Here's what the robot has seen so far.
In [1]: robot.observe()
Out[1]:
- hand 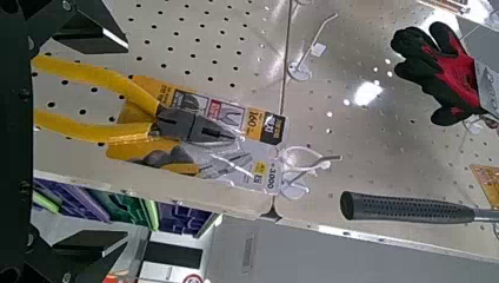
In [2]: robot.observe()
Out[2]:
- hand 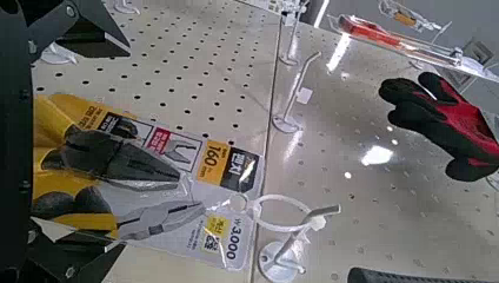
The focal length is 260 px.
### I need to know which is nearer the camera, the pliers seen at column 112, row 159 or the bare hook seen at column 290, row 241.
The pliers.

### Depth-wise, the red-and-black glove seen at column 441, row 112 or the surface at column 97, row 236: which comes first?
The surface at column 97, row 236.

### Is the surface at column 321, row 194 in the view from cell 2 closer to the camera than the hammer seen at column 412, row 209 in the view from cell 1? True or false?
False.

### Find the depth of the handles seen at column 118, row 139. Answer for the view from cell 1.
179 mm.

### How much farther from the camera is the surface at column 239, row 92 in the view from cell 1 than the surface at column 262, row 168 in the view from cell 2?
164 mm.

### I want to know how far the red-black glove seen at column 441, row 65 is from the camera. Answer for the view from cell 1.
314 mm.

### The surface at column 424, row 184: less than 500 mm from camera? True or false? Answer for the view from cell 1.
True.

